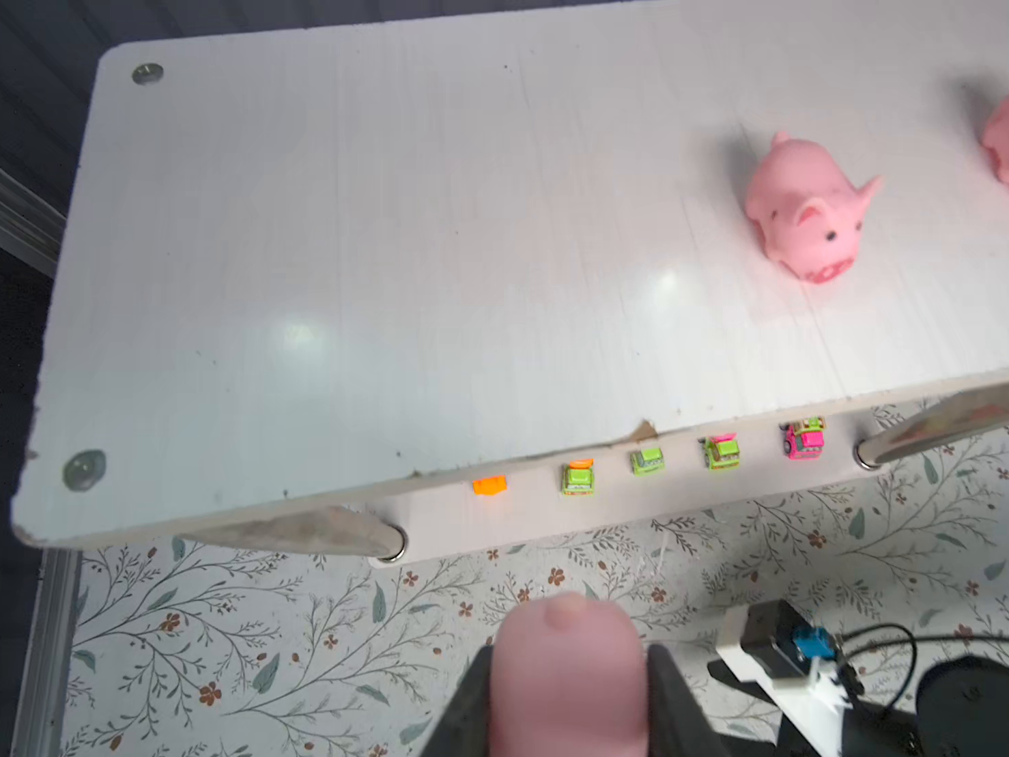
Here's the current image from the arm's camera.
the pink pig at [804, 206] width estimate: 41 mm
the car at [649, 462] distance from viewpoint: 417 mm
